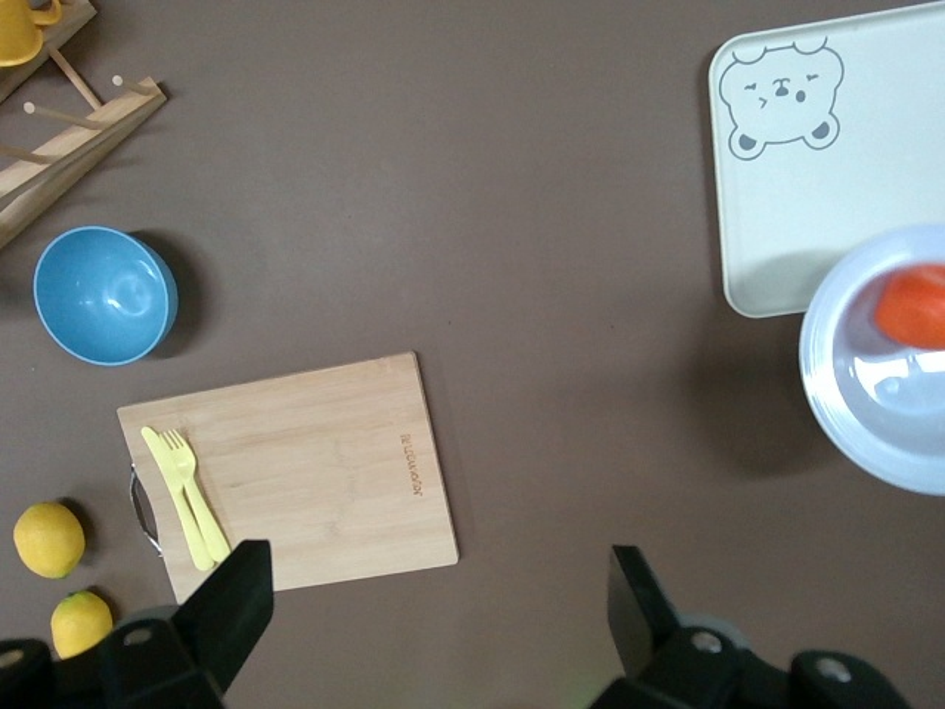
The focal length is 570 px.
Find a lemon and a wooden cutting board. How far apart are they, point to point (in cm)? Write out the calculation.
Lemon: pixel (47, 532), depth ~ 60.7 cm
Wooden cutting board: pixel (316, 461), depth ~ 61.2 cm
Difference across the image ~ 29.8 cm
Depth difference = 61.2 - 60.7 = 0.5 cm
Straight-line distance = sqrt(difference across the image**2 + depth difference**2) = sqrt(29.8**2 + 0.5**2) = 29.8 cm
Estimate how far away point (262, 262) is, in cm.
59.3
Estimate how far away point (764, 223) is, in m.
0.564
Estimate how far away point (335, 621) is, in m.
0.660
